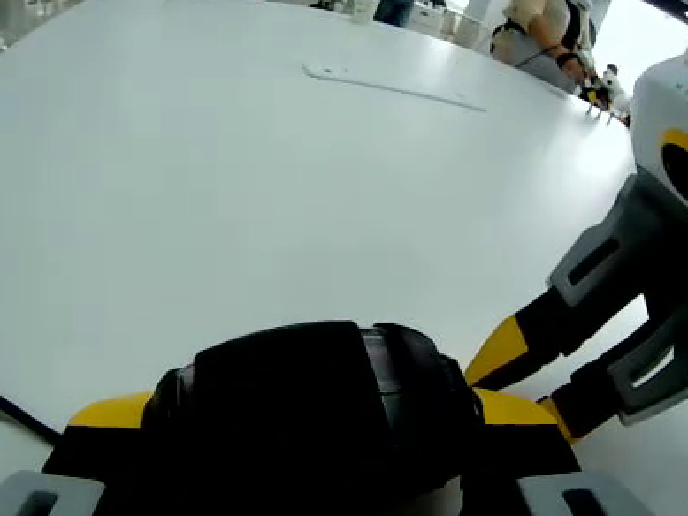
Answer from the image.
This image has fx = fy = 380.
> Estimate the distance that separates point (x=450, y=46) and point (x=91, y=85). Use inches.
41.0 inches.
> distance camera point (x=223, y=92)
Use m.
0.341 meters.
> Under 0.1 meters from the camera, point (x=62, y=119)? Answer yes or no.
No.
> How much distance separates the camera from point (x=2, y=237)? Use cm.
15.2 centimeters.
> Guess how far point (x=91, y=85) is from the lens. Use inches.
11.5 inches.
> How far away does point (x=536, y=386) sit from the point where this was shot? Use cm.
19.5 centimeters.
